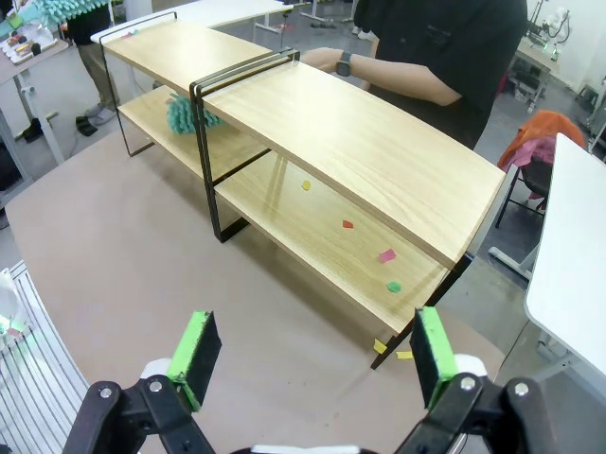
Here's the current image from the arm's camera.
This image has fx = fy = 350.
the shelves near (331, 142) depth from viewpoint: 38.6 centimetres
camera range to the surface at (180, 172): 76.4 centimetres
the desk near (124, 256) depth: 61.8 centimetres
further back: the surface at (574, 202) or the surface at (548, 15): the surface at (548, 15)
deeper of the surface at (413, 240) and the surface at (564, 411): the surface at (564, 411)
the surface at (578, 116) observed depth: 271.2 centimetres
